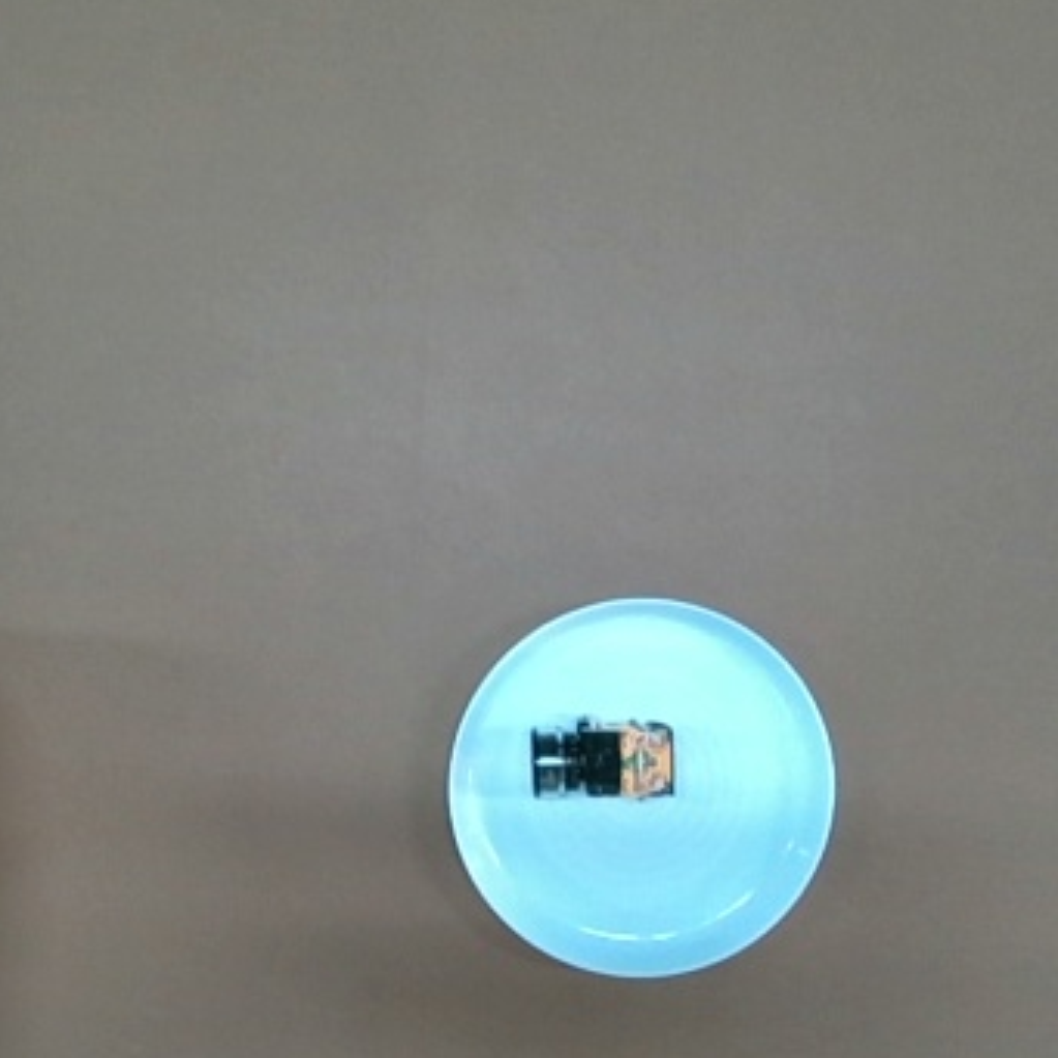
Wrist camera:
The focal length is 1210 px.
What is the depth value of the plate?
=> 23.4 inches
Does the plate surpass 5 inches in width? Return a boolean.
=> true
